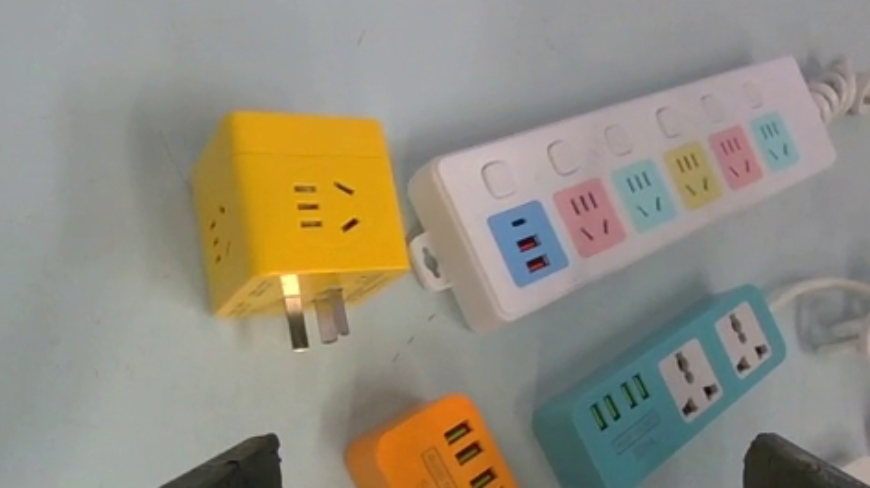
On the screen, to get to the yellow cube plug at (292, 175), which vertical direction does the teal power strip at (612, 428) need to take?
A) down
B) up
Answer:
B) up
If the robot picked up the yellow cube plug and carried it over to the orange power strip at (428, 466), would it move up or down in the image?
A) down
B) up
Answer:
A) down
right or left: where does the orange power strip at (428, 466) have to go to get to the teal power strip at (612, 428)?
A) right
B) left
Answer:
A) right
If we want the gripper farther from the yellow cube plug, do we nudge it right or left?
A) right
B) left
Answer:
A) right
